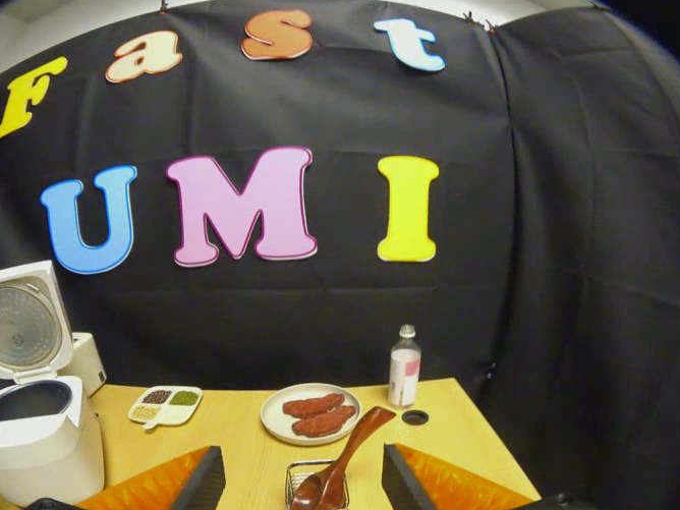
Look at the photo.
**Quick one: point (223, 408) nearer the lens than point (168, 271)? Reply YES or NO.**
YES

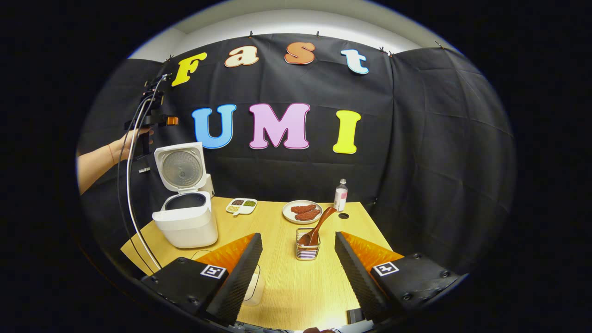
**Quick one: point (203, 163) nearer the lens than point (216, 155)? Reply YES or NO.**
YES

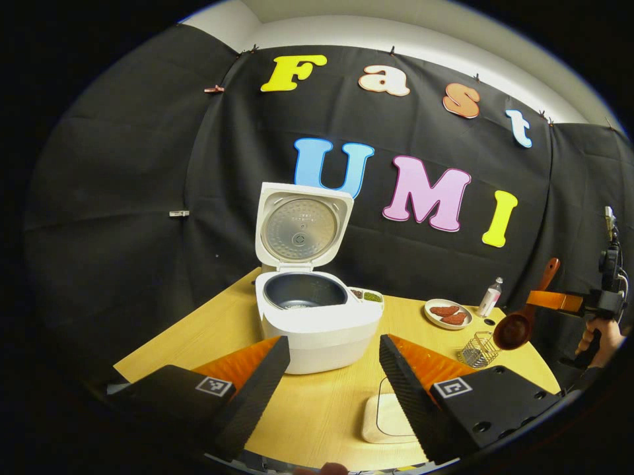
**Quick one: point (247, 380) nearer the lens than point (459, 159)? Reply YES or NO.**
YES

